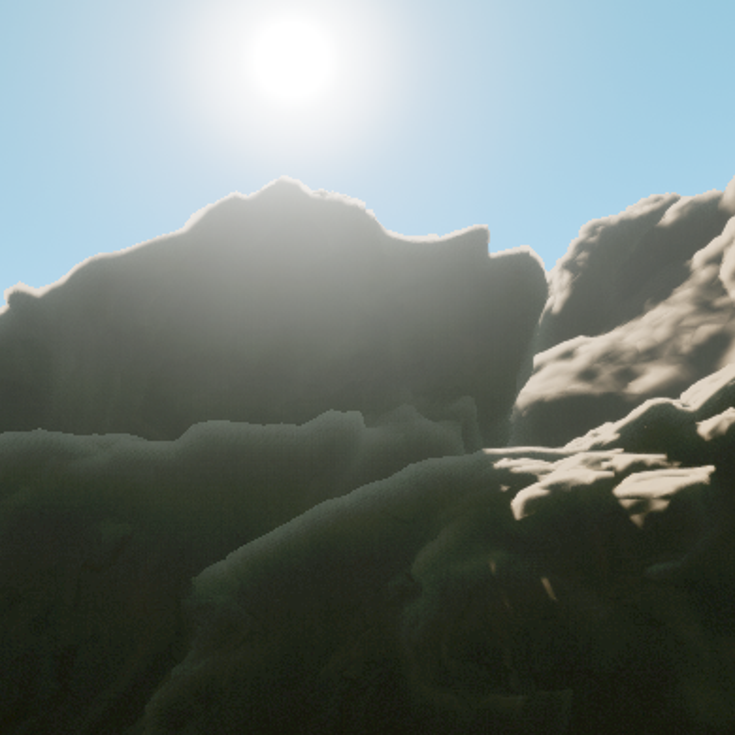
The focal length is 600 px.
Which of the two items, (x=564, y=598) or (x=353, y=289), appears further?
(x=353, y=289)

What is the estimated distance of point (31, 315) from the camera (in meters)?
43.8

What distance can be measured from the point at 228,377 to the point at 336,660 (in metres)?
25.1

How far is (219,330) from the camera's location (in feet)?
125

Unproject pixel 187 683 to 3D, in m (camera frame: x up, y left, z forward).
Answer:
(-7.66, 4.39, 15.44)

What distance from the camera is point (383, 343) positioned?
4255 cm

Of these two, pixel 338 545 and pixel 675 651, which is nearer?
pixel 675 651

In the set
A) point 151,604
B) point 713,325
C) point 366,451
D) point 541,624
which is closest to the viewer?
point 541,624

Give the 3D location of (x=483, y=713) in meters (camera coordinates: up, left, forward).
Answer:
(-7.25, -2.46, 13.15)

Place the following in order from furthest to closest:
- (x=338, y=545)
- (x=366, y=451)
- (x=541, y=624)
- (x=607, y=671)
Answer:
(x=366, y=451), (x=338, y=545), (x=541, y=624), (x=607, y=671)

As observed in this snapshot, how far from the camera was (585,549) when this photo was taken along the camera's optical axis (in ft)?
44.3

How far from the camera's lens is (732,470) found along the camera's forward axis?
1463 cm

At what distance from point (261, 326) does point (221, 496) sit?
62.0 ft

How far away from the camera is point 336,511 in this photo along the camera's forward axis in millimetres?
16266

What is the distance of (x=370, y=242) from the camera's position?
145ft

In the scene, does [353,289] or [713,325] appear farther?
[713,325]

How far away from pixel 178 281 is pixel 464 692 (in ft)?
104

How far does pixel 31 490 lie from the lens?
19.0 m

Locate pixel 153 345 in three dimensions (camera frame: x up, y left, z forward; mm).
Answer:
(1405, 12778, 36503)

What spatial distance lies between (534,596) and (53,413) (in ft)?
124

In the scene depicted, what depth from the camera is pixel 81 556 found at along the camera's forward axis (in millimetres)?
18033

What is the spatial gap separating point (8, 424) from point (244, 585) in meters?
32.1

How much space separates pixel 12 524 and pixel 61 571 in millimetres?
2116
